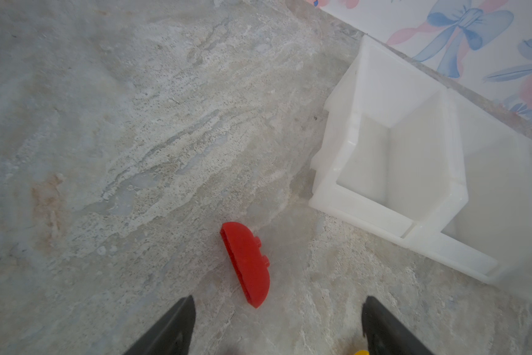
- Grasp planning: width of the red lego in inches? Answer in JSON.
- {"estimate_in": 1.0}
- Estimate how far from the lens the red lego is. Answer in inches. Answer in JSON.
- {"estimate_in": 6.3}
